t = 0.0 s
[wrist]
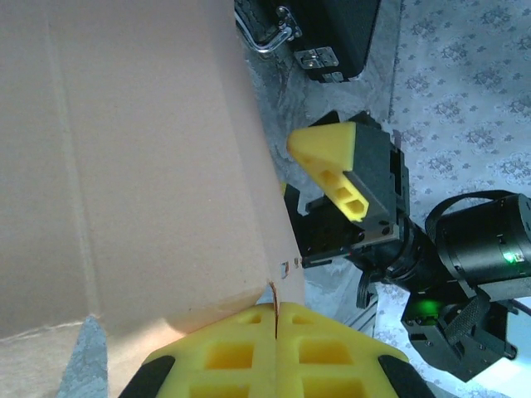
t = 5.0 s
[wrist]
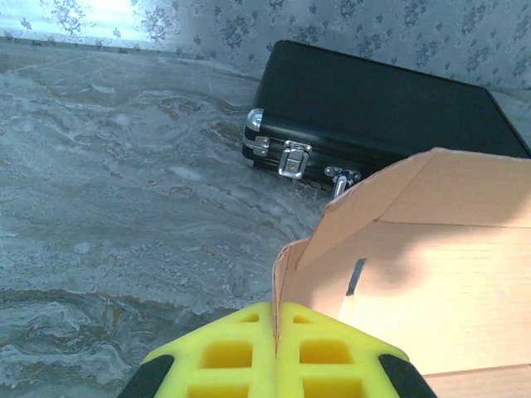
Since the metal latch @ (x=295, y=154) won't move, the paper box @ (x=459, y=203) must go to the left in the image to meet it.
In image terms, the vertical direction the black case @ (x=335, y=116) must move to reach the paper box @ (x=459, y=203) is down.
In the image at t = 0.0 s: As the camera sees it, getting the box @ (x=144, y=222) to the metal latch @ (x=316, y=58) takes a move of 7.9 centimetres right, 14.5 centimetres up and 23.3 centimetres forward.
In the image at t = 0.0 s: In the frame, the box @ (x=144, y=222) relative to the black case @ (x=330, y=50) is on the left.
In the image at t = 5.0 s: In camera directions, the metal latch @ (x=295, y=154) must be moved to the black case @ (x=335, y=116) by 3.9 centimetres right, 3.9 centimetres up and 1.6 centimetres forward.
